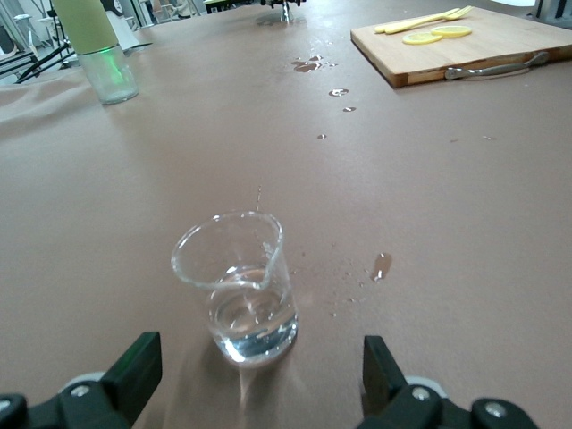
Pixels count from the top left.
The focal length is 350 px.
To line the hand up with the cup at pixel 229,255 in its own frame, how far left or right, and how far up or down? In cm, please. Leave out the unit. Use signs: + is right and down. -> (-2.8, -2.6)
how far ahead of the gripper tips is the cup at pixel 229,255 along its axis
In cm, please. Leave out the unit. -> 7.1
